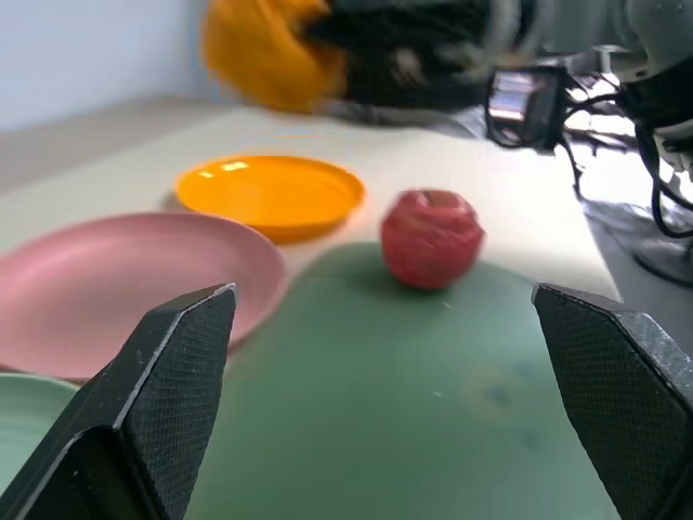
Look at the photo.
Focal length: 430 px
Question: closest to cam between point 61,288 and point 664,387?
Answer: Point 664,387.

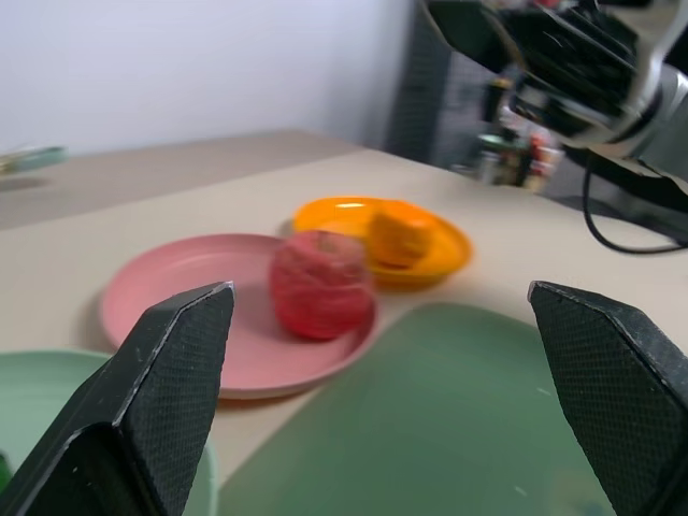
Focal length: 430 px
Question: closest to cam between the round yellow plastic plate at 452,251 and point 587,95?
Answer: Point 587,95.

